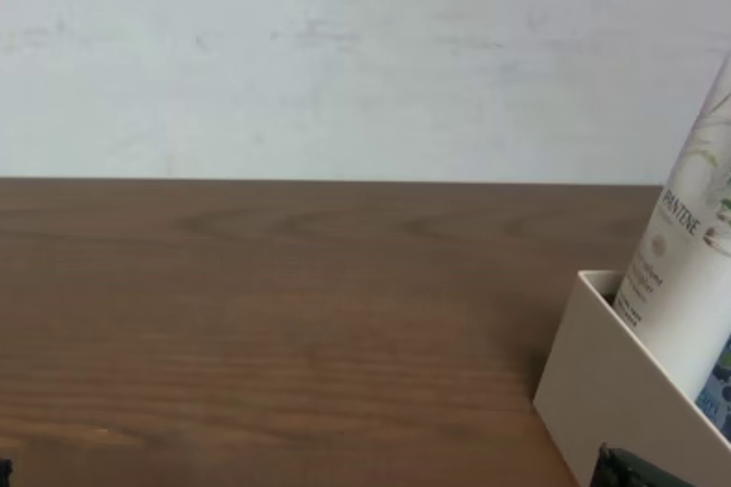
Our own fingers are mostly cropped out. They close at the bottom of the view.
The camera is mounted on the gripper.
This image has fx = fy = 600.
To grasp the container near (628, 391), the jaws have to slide right.
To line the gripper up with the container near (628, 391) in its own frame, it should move 0.148 m right and 0.090 m down.
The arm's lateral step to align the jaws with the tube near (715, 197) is 0.164 m right.
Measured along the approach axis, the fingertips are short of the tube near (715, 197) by 0.147 m.
